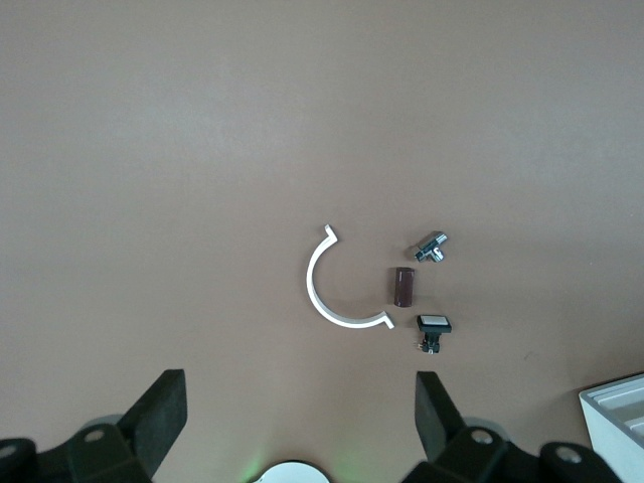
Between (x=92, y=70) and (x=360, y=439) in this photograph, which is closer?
(x=92, y=70)

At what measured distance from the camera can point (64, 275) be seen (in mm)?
671

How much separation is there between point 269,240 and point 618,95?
58.6cm

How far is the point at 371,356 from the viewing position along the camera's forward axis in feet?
2.225

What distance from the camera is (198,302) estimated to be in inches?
26.43

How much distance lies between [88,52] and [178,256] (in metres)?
0.346

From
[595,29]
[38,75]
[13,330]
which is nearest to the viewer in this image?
[595,29]

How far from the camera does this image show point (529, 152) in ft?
1.994

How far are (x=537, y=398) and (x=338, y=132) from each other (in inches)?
22.69

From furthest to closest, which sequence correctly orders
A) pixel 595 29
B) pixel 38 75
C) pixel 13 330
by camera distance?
pixel 13 330, pixel 38 75, pixel 595 29

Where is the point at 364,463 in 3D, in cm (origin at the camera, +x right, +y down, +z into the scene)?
(7.3, 40.3, 71.7)

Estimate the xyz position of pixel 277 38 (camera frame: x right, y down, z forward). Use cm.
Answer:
(-7.3, -31.5, 59.0)

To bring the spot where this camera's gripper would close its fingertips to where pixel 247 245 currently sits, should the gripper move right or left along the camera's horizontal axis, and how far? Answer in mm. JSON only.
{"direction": "left", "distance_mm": 120}

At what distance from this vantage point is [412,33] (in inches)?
22.93

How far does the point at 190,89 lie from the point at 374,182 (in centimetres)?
32.5

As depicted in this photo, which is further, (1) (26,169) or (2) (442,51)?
(1) (26,169)

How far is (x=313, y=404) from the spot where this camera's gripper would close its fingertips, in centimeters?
57.9

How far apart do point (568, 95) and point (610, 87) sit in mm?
63

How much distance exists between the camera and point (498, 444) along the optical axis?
10.1 cm

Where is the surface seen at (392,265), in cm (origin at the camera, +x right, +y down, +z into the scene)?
(11.2, 3.2, 64.8)

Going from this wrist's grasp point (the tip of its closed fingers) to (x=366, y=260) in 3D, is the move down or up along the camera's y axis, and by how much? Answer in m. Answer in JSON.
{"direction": "up", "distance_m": 0.039}

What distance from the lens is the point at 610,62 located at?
58.1 centimetres

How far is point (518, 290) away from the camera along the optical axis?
2.128 feet

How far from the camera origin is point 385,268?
0.649 m

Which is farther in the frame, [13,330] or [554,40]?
[13,330]

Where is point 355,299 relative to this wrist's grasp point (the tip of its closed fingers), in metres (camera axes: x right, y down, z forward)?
(0.062, 0.028, 0.496)

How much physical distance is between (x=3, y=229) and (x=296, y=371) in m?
0.558
